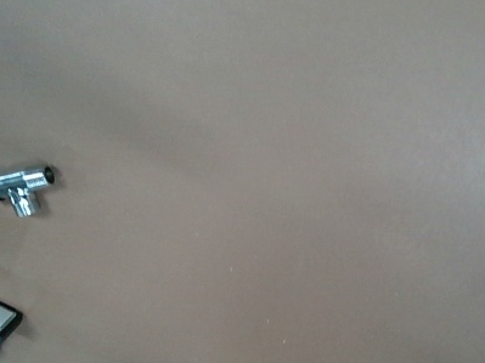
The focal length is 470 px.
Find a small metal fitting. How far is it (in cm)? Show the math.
Location: (16, 186)
Edge pixels: (12, 171), (19, 217)
Size in the image = √((19 − 12)² + (217 − 171)²) = 47 px
True size ≈ 3.7 cm
Distance from the camera = focal length × true size / size in the image = 470 × 3.7 / 47 = 37.0 cm
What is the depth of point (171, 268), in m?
0.41
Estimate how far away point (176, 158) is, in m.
0.38
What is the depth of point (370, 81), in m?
0.36
